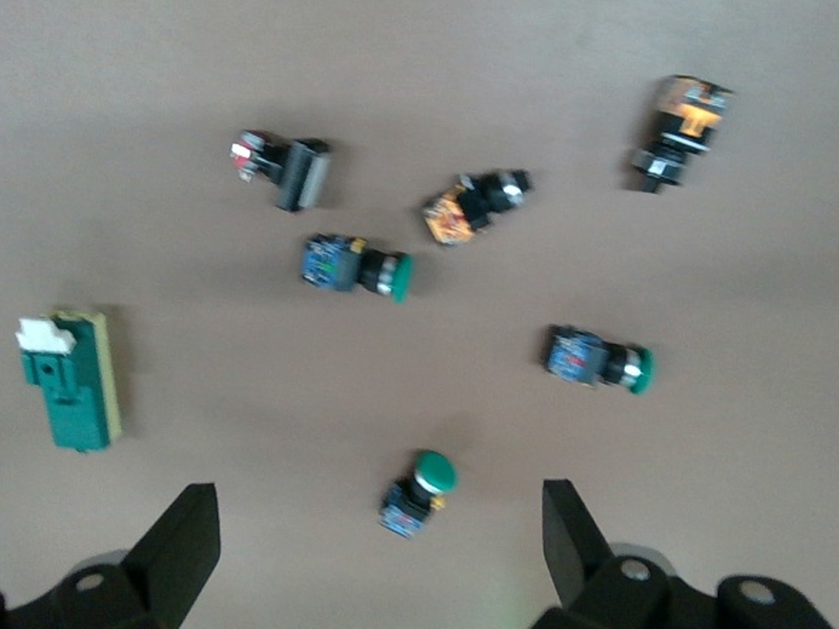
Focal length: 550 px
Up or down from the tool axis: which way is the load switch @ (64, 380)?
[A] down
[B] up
A
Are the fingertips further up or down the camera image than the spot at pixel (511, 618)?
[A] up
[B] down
A
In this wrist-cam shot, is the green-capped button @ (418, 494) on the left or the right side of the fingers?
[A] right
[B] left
A
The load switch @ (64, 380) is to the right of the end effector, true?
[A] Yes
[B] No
B
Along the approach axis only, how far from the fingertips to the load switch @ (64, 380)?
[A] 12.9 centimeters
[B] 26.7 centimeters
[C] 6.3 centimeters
B
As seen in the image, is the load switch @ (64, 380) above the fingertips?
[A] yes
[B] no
A
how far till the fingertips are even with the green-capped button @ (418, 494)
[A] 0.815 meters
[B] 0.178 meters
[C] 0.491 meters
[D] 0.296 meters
D
